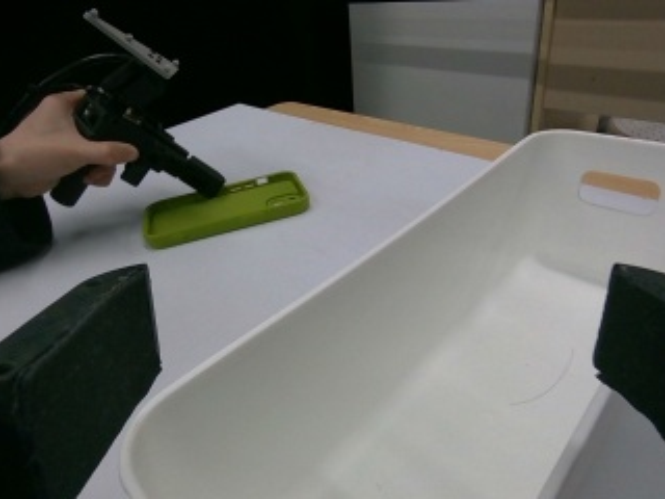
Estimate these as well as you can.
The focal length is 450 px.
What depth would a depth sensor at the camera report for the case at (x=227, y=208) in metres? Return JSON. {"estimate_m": 0.434}
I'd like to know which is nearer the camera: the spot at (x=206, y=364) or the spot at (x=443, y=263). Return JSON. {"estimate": "spot at (x=206, y=364)"}
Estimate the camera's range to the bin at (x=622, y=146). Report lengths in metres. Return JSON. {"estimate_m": 0.247}
